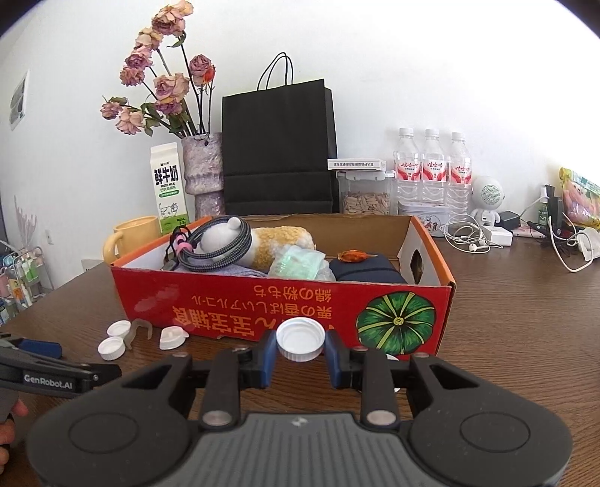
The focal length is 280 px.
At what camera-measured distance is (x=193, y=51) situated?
59.1cm

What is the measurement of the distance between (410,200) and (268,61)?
506mm

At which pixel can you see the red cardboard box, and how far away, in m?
[233,311], 0.225 m

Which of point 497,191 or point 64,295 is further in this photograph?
point 497,191

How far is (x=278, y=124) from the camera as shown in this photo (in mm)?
536

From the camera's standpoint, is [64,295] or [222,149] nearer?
[64,295]

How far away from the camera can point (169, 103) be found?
1.564 feet

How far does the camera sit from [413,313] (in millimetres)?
186

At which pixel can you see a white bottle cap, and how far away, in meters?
(300, 343), 0.138 meters

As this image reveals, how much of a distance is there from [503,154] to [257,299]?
68.3cm

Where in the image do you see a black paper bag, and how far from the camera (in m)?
(278, 150), 0.557 m

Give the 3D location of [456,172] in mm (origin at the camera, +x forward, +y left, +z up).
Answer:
(523, -347, 218)

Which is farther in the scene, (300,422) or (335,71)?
(335,71)

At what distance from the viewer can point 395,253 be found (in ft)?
1.308

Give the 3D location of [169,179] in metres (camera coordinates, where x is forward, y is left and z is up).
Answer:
(0.591, 0.315, 0.219)

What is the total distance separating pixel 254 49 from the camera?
56.1cm

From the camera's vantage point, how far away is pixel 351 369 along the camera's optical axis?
0.304 ft

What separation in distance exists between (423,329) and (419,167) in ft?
1.587

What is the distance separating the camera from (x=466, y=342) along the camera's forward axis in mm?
219

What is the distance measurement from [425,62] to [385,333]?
65.6 cm
